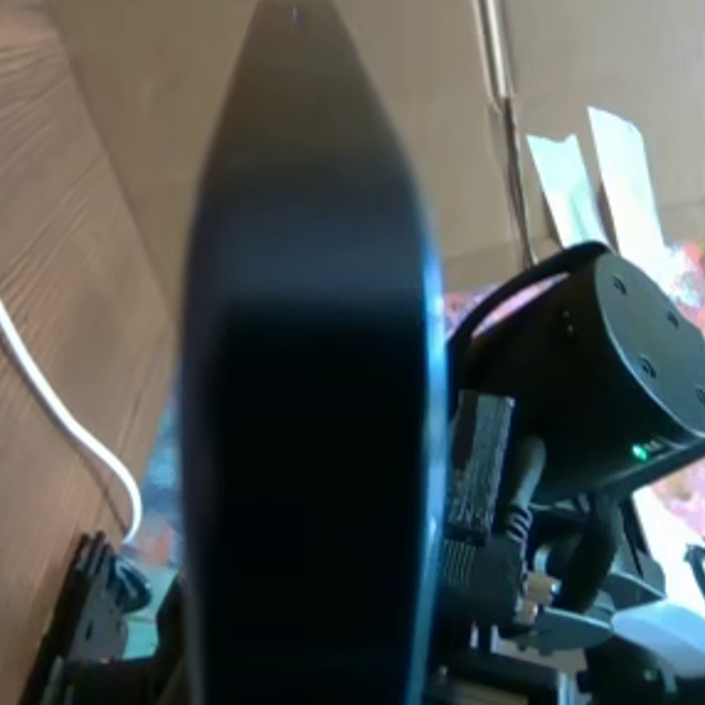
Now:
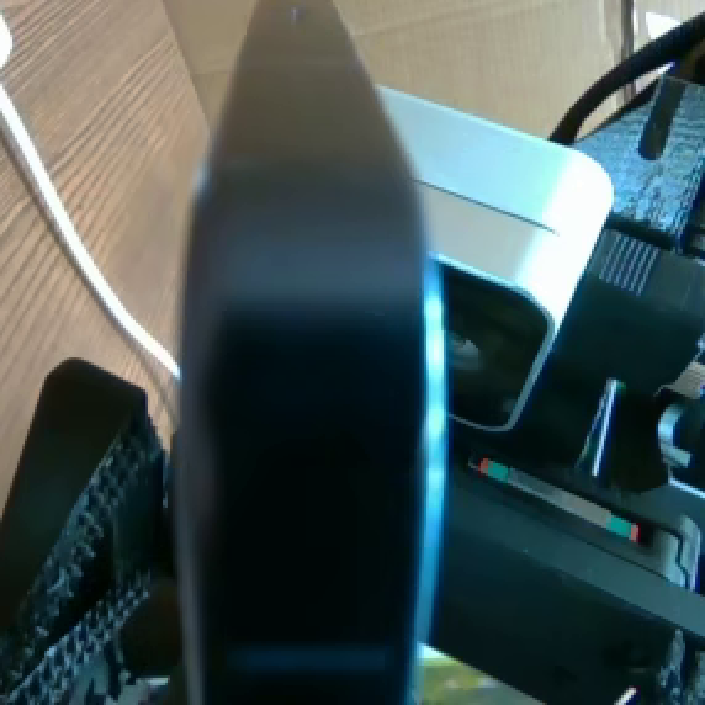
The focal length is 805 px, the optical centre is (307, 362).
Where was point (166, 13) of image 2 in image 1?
[100, 141]
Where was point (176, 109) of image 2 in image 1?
[111, 226]
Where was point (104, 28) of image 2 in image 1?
[45, 158]
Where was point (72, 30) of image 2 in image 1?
[16, 162]
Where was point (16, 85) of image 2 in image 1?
out of view
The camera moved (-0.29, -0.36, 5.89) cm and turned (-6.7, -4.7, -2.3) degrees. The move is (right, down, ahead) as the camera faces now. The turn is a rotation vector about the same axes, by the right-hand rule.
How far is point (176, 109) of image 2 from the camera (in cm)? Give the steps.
Same point in image 1: (111, 226)
Lens distortion: small
With the camera's turn undone = (111, 226) rotated by (6.7, 4.7, 2.3) degrees = (183, 123)
Parallax in y = 123 - 109 = 14 px
Pixels from centre = 123 - 362 = -239 px
Depth = (focal length * move down - pixels from centre * move ahead) / parallax = (805 * (-0.36) - (-239) * 5.89) / 14 = (-289.8 - (-1407.71)) / 14 = 1117.91 / 14 = 79.9 cm
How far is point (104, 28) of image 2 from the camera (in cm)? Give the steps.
Same point in image 1: (45, 158)
Lens distortion: small
With the camera's turn undone = (45, 158) rotated by (6.7, 4.7, 2.3) degrees = (118, 51)
Parallax in y = 51 - 28 = 23 px
Pixels from centre = 51 - 362 = -311 px
Depth = (focal length * move down - pixels from centre * move ahead) / parallax = (805 * (-0.36) - (-311) * 5.89) / 23 = (-289.8 - (-1831.79)) / 23 = 1541.99 / 23 = 67.0 cm
